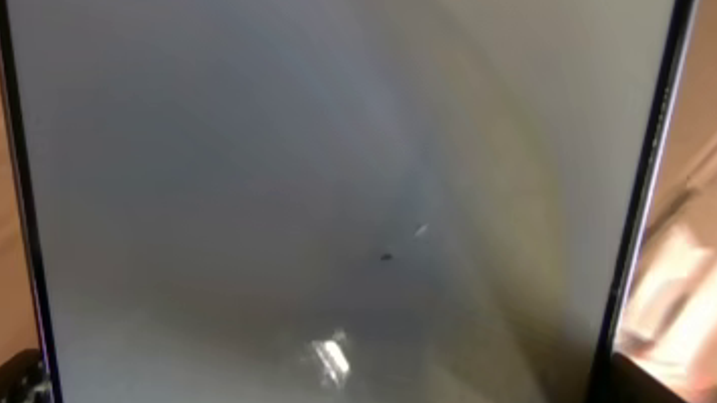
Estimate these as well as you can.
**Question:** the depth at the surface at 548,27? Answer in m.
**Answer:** 0.073

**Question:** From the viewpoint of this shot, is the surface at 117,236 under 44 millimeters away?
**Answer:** no

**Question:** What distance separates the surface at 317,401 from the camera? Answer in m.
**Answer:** 0.088

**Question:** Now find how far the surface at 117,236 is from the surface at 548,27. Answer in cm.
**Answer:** 5.6

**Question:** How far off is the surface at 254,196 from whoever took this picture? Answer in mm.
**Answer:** 78

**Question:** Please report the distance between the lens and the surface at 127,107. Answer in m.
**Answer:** 0.073

